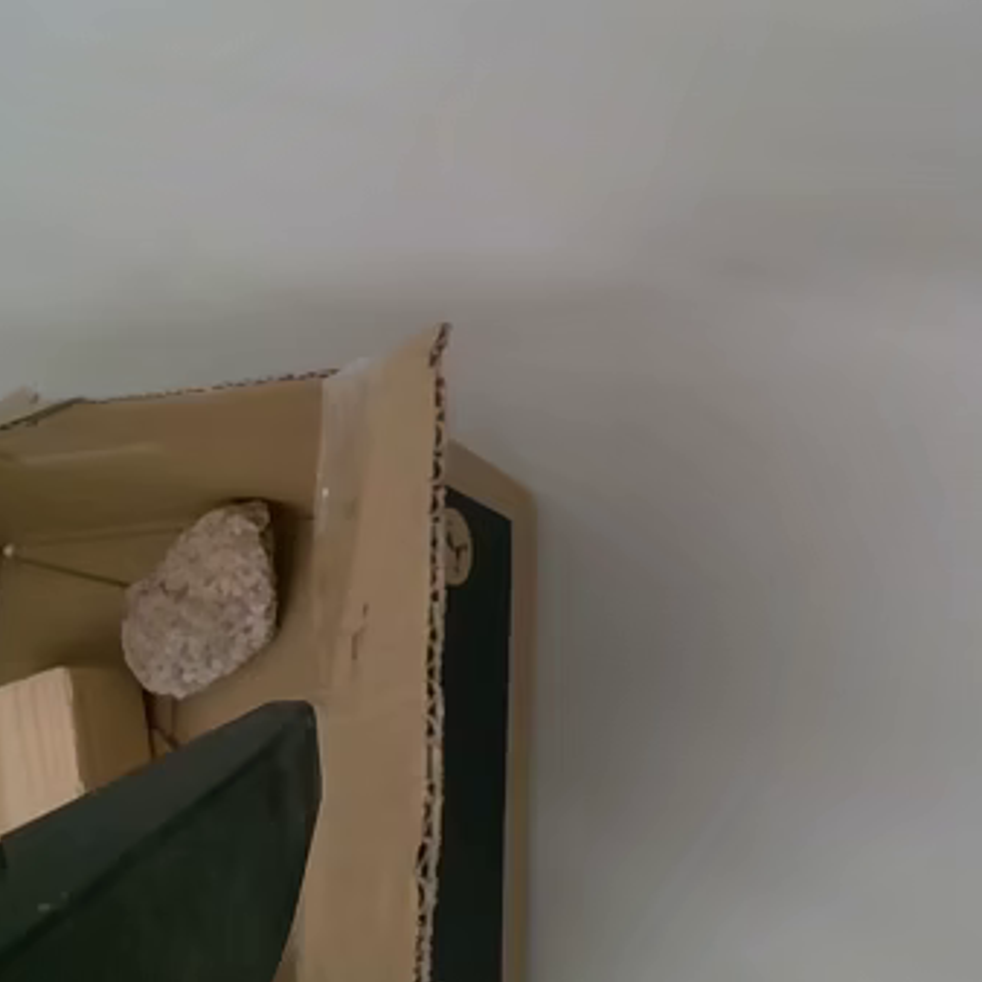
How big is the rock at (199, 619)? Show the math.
Real span ≈ 5.6 cm
Opposite edges: (199, 521), (199, 690)
Span in pixels = 690 - 521 = 169 px
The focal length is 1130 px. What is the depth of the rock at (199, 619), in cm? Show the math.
Depth = focal length · real span / span in pixels = 1130 · 5.6 / 169 = 37.4 cm
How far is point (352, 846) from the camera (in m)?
0.209
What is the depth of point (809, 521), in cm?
32.8
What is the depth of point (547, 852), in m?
0.333
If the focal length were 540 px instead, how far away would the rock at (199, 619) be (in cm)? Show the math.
Depth = focal length · real span / span in pixels = 540 · 5.6 / 169 = 17.9 cm
